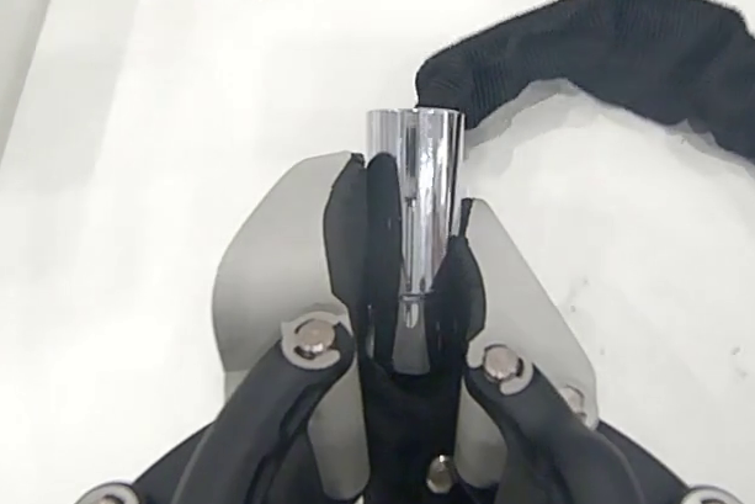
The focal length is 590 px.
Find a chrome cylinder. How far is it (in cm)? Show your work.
Pixel: (419, 141)
Edges: (405, 372), (416, 109)
Apparent size = √((416 − 405)² + (372 − 109)²) = 263 px
Actual size ≈ 5.0 cm
Depth = focal length × actual size / apparent size = 590 × 5.0 / 263 = 11.2 cm
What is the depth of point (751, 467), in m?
0.132
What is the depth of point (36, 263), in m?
0.164
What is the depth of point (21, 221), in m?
0.169
